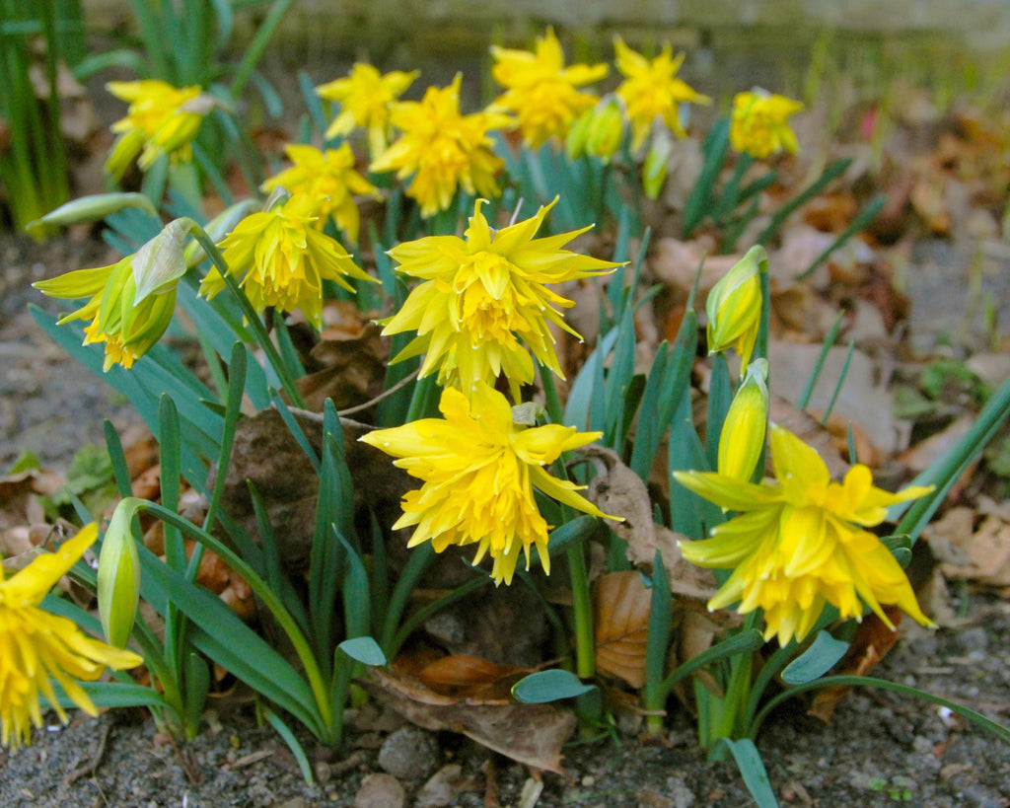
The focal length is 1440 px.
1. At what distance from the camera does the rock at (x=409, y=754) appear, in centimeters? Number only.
33.7
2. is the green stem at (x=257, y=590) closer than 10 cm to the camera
No
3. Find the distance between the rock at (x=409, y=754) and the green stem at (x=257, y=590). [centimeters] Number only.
5.8
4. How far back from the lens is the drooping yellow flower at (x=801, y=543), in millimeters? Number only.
251
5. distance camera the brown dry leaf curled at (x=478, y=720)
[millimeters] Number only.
332
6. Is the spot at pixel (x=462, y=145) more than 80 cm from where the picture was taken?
No
